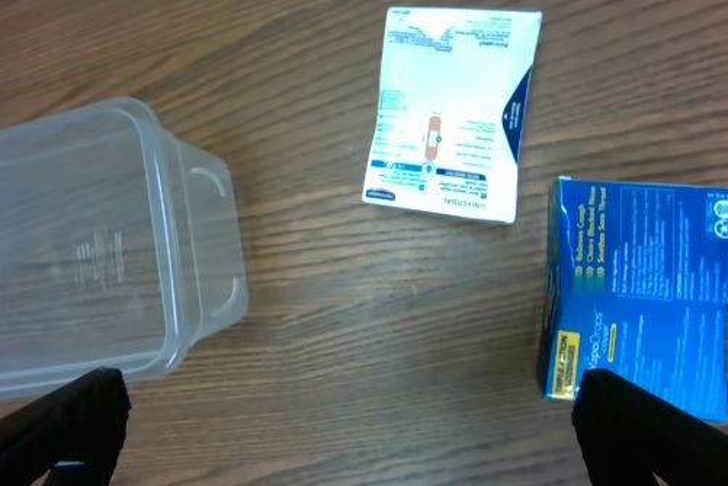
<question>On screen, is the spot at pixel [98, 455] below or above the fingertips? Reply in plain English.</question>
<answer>The spot at pixel [98, 455] appears below the fingertips in the image.</answer>
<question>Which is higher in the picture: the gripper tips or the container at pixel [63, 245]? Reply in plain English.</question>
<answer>The container at pixel [63, 245] is higher in the picture.</answer>
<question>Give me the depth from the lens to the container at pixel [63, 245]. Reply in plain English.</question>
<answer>The estimated depth of the container at pixel [63, 245] from the camera is 34.6 cm.</answer>
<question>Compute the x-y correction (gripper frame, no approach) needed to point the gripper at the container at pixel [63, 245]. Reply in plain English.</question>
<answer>The alignment correction needed for the container at pixel [63, 245] in the end effector's frame is 20.9 cm left and 8.8 cm down.</answer>
